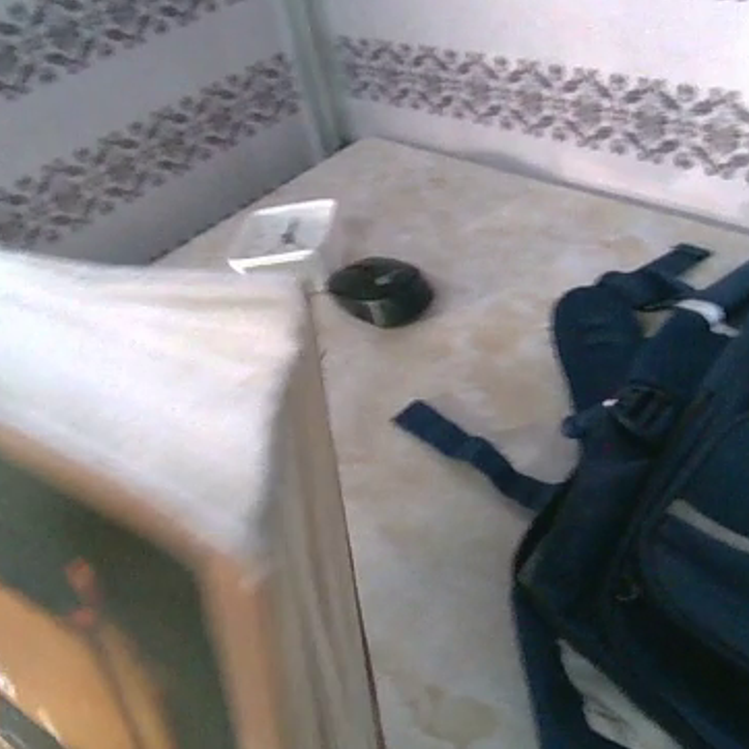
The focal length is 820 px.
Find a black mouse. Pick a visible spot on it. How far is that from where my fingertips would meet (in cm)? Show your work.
Where the fingertips would meet: at (392, 655), depth ≈ 9.3 cm
Black mouse: at (381, 288), depth ≈ 61.3 cm
Forward = object depth - fingertip depth = 61.3 - 9.3 = 52.0 cm
Right of the fingertips ≈ -0.5 cm
Down from the fingertips ≈ -8.0 cm
Straight-line distance = sqrt(forward^2 + right^2 + down^2) = sqrt(52.0^2 + (-0.5)^2 + (-8.0)^2) = 52.6 cm
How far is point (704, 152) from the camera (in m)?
0.62
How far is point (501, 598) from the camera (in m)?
0.42
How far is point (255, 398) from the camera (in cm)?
7.3
